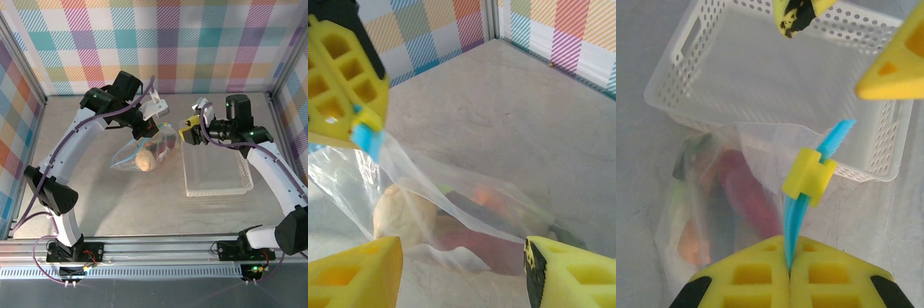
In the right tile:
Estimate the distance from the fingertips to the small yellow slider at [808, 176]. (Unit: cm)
3.9 cm
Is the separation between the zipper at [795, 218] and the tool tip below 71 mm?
Yes
